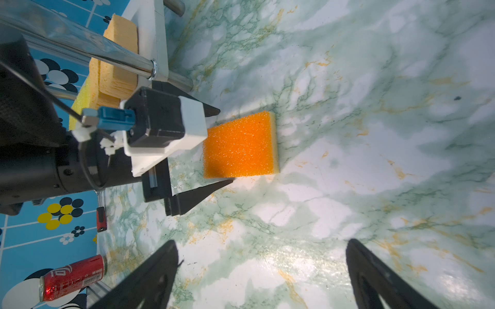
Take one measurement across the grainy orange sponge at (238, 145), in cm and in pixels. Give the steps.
True size ≈ 6.8 cm
Opposite edges: (237, 119), (241, 176)
Apparent size = √((241 - 237)² + (176 - 119)²) = 57 px
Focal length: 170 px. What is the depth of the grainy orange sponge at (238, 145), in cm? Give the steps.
Distance from the camera = focal length × true size / apparent size = 170 × 6.8 / 57 = 20.3 cm
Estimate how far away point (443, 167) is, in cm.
12.8
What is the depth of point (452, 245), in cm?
12.3
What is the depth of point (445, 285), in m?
0.12
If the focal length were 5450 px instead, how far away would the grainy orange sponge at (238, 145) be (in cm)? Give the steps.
Distance from the camera = focal length × true size / apparent size = 5450 × 6.8 / 57 = 650.2 cm
